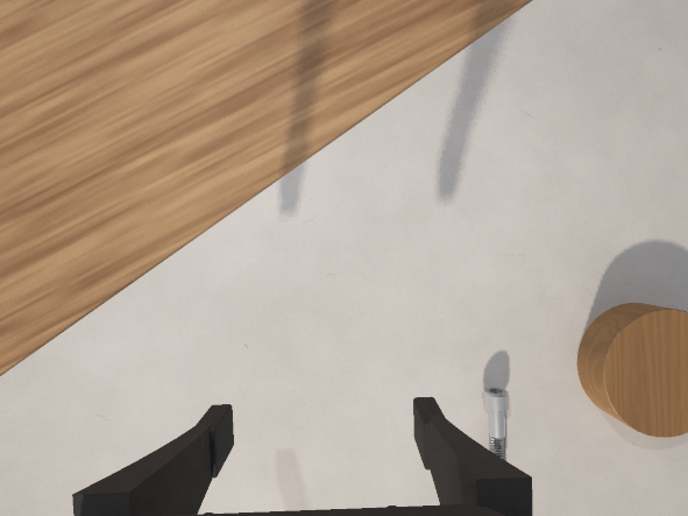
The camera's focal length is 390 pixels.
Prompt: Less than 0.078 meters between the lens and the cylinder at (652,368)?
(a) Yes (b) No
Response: b

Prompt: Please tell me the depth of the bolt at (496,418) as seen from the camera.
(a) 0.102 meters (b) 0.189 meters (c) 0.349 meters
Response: b

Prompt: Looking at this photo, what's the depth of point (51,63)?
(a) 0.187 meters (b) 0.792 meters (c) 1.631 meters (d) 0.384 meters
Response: a

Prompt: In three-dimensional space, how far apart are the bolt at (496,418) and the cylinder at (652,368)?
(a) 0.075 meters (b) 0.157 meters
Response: a

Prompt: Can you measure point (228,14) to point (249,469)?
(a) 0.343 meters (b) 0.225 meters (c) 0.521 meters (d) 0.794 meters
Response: b

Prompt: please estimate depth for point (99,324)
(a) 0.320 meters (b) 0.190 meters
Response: b

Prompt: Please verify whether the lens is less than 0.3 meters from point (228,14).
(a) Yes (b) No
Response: a

